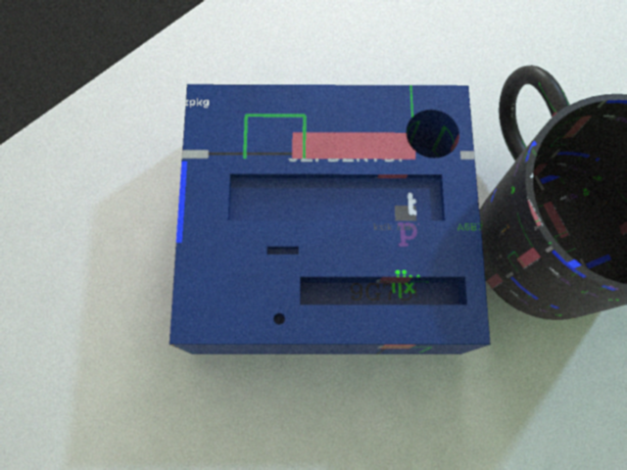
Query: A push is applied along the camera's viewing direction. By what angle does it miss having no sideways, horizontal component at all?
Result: 16°
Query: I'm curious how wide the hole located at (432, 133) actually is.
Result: 2.9 centimetres
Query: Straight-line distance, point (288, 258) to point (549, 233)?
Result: 12.1 centimetres
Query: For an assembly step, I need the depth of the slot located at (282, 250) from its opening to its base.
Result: 0.5 centimetres
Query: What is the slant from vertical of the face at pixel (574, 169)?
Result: 2°
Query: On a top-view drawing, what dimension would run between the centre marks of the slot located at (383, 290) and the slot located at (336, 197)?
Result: 5.4 centimetres
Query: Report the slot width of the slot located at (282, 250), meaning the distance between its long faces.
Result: 0.4 centimetres
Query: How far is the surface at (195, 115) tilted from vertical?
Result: 90°
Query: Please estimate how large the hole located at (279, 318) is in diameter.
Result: 0.6 centimetres
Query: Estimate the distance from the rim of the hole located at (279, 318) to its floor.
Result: 1.0 centimetres
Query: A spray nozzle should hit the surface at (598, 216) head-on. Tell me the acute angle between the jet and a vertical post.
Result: 0°
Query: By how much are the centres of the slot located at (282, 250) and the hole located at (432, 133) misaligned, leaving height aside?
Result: 10.2 centimetres
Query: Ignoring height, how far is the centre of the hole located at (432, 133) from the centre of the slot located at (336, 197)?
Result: 6.3 centimetres
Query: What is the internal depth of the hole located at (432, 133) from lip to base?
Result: 4.7 centimetres
